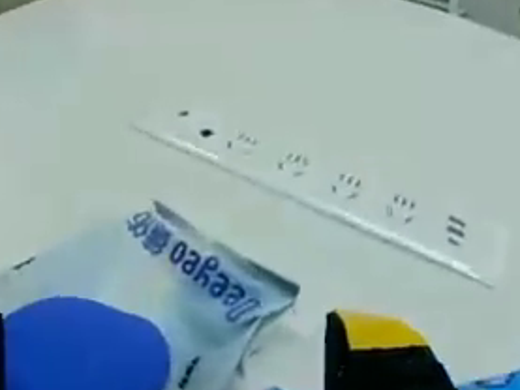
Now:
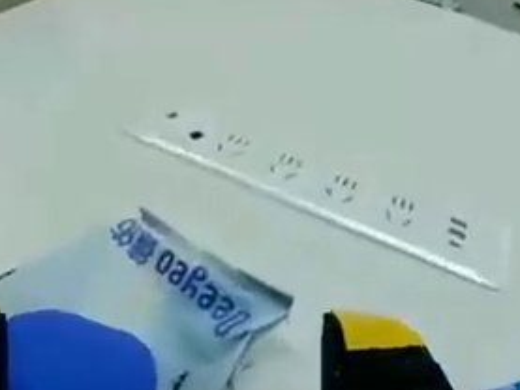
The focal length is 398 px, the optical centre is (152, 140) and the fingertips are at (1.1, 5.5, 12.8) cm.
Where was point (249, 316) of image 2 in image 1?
[259, 303]
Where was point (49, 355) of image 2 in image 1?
[64, 341]
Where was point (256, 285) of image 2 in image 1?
[265, 275]
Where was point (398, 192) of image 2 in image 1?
[400, 191]
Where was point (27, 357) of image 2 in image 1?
[40, 344]
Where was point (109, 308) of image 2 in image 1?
[125, 295]
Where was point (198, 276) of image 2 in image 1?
[210, 266]
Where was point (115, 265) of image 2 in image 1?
[130, 255]
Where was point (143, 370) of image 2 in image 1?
[157, 354]
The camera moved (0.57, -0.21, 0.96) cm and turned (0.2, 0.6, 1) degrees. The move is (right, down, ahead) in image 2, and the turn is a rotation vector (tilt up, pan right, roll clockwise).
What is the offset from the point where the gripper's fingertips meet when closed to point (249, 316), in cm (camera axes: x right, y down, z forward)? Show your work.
Same point in image 1: (259, 303)
Lens distortion: too large to triangulate
Depth: about 15.5 cm
Right of the camera: about 4.2 cm
Down from the camera: about 7.6 cm
From the fingertips = (right, down, depth) - fingertips = (4.2, 7.6, 15.5) - (1.1, 5.5, 12.8) = (3.1, 2.1, 2.7) cm
Is that point where the fingertips would close? no
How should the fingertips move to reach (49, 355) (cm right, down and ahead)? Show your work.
Same point in image 1: (64, 341)
Lens distortion: too large to triangulate
Depth: about 15.0 cm
Right of the camera: about -4.5 cm
Down from the camera: about 9.3 cm
From the fingertips = (right, down, depth) - fingertips = (-4.5, 9.3, 15.0) - (1.1, 5.5, 12.8) = (-5.6, 3.8, 2.2) cm
Is that point where the fingertips would close? no
